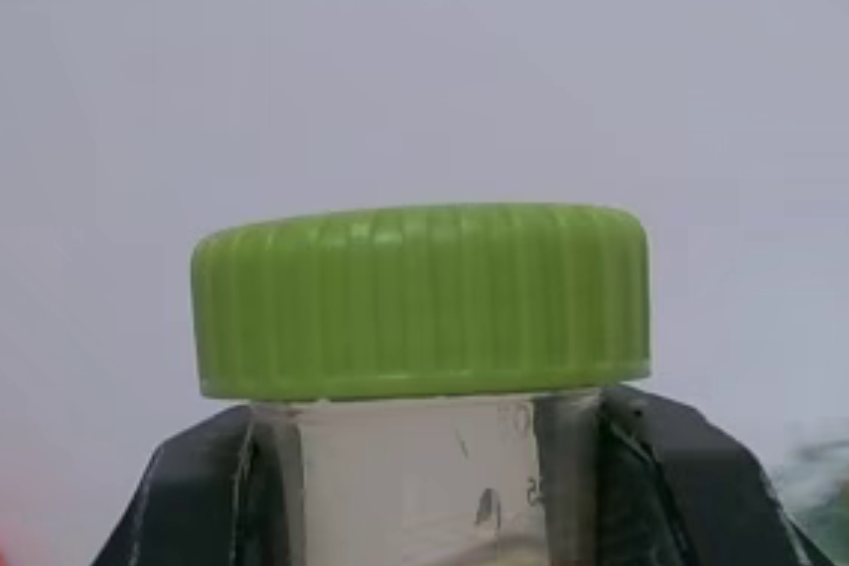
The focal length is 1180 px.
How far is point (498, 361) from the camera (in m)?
0.075
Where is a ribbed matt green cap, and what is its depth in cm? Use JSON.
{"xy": [409, 302], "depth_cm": 7.5}
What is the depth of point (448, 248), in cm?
7.5
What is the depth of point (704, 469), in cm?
7.8
